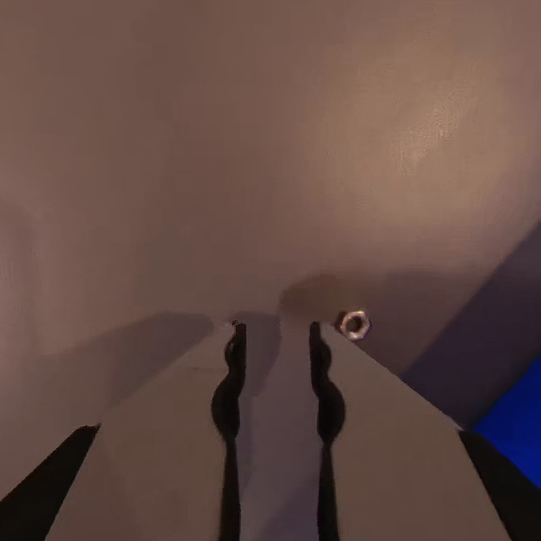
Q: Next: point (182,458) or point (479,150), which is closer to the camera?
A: The closer one is point (182,458).
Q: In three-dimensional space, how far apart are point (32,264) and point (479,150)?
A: Approximately 145 millimeters.
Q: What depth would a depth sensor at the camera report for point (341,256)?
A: That's 178 millimeters.
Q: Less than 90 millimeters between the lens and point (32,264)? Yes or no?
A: no
